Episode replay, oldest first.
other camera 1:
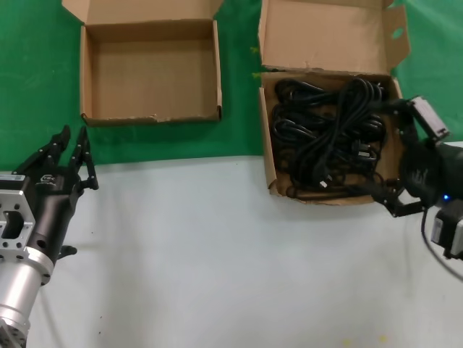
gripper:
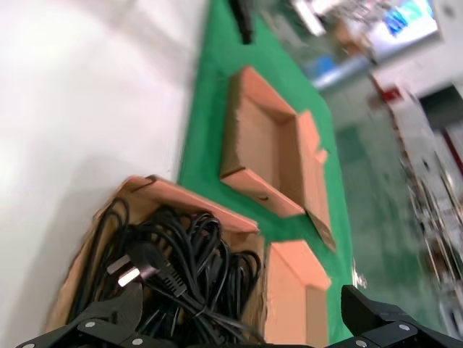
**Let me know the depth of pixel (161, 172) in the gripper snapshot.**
~38.1 centimetres

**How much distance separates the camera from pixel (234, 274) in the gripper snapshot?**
~36.0 centimetres

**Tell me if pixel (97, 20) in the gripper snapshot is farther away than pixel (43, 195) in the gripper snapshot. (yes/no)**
yes

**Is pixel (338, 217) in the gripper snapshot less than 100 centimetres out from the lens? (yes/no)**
yes

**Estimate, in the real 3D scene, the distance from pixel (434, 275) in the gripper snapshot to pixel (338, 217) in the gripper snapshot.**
~480.3 centimetres

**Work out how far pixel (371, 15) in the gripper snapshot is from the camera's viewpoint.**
~495.7 centimetres

